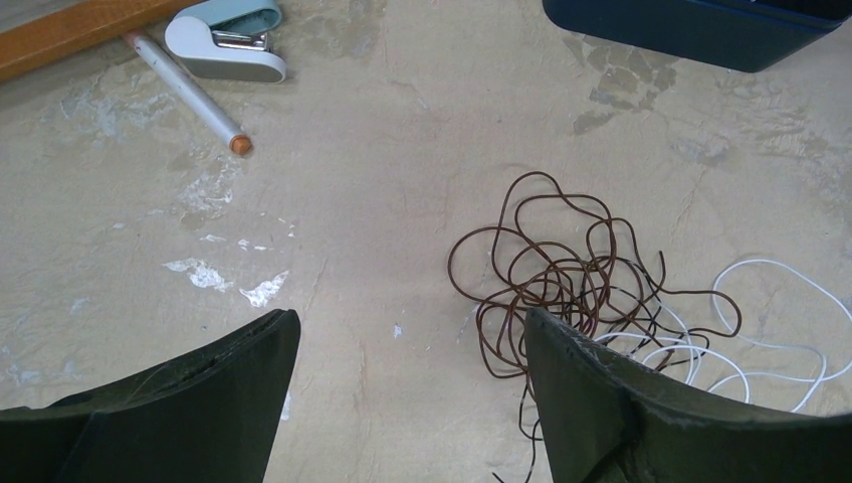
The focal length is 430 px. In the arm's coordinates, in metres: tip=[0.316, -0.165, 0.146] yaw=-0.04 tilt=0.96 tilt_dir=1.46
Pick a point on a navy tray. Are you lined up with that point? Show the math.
Navy tray: pixel (734, 34)
Spot straight below the gripper: (396, 311)
Error right in the picture ≈ 0.218 m
Error up in the picture ≈ 0.181 m
Picture right, in the arm's axes = (cos(yaw), sin(yaw)) = (cos(-0.04), sin(-0.04)) = (0.999, -0.040)
Picture up, in the arm's axes = (-sin(yaw), cos(yaw)) = (0.040, 0.999)
Move = error right × picture right + error up × picture up = 0.218 × (0.999, -0.040) + 0.181 × (0.040, 0.999) = (0.225, 0.172) m
Target = tip + move = (0.316, -0.165) + (0.225, 0.172) = (0.541, 0.007) m
Length of the move = √(0.225² + 0.172²) = 0.283 m
Lined up (within 0.02 m)? 0.283 ≥ 0.02, so no
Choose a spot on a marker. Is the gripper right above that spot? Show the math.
Marker: pixel (143, 44)
Spot straight below the gripper: (396, 311)
Error right in the picture ≈ -0.159 m
Error up in the picture ≈ 0.161 m
Picture right, in the arm's axes = (cos(yaw), sin(yaw)) = (cos(-0.04), sin(-0.04)) = (0.999, -0.040)
Picture up, in the arm's axes = (-sin(yaw), cos(yaw)) = (0.040, 0.999)
Move = error right × picture right + error up × picture up = -0.159 × (0.999, -0.040) + 0.161 × (0.040, 0.999) = (-0.152, 0.167) m
Target = tip + move = (0.316, -0.165) + (-0.152, 0.167) = (0.164, 0.002) m
Length of the move = √((-0.152)² + 0.167²) = 0.226 m
Lined up (within 0.02 m)? 0.226 ≥ 0.02, so no
